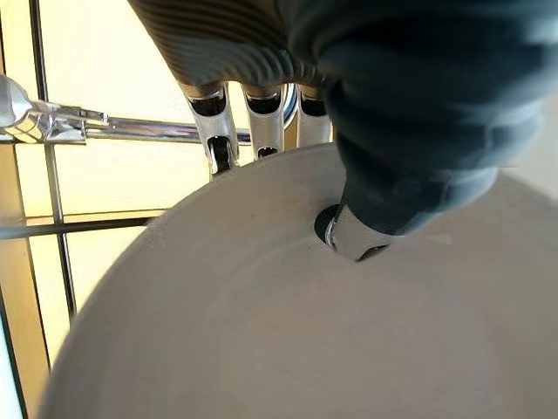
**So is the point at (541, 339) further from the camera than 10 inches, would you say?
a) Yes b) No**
b) No

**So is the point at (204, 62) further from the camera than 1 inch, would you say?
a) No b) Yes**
b) Yes

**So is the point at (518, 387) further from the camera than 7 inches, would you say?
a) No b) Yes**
a) No

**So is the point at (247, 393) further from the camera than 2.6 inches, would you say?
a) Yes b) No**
a) Yes

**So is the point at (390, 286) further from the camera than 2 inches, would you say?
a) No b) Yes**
b) Yes

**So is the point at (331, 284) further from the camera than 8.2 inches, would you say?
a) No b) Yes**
a) No

